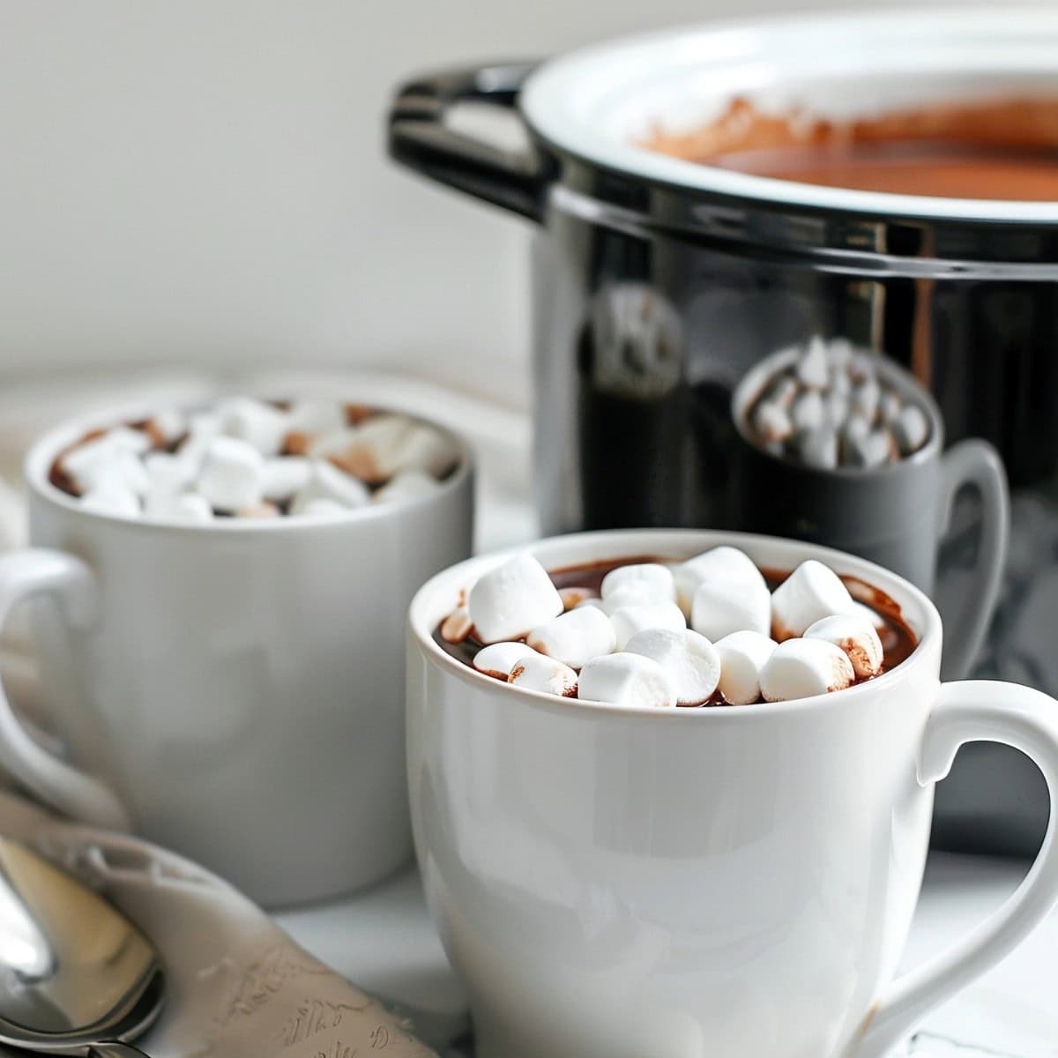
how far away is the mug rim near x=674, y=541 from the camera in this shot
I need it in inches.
17 inches
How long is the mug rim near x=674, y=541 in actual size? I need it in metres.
0.09 metres
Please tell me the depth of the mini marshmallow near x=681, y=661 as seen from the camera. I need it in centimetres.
37 centimetres
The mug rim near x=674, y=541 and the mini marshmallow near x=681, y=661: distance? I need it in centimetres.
5 centimetres
